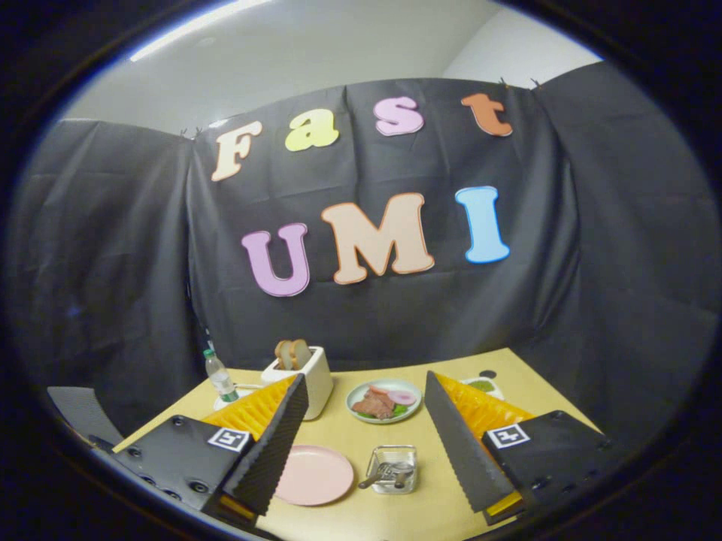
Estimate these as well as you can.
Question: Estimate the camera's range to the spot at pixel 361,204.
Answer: 0.830 m.

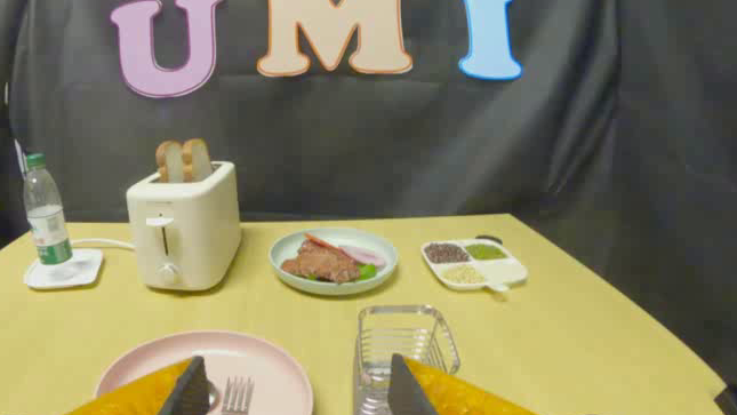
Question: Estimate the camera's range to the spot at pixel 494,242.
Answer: 0.681 m.

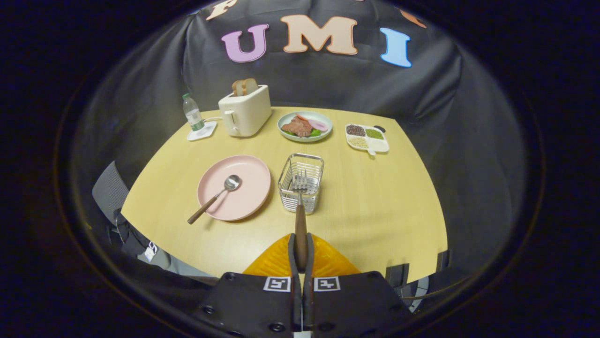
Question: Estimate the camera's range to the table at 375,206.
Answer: 0.352 m.

